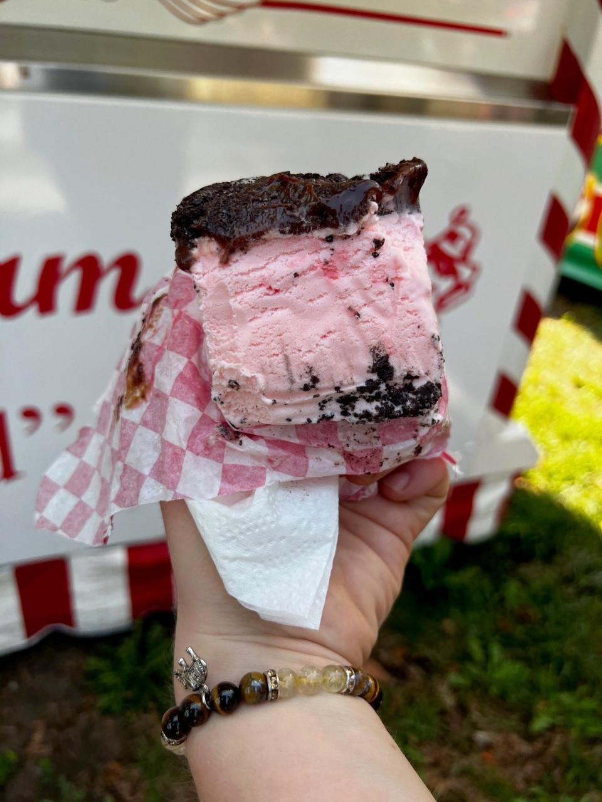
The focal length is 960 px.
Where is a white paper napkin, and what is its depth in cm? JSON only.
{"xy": [274, 547], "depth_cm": 30.6}
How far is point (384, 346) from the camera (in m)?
0.29
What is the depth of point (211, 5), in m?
0.42
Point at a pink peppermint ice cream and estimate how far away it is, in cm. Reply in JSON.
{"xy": [316, 298], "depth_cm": 28.5}
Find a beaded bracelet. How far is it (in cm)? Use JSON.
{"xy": [256, 693], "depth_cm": 29.5}
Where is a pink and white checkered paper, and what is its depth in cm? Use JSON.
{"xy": [195, 432], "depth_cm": 31.1}
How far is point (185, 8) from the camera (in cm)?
41.7
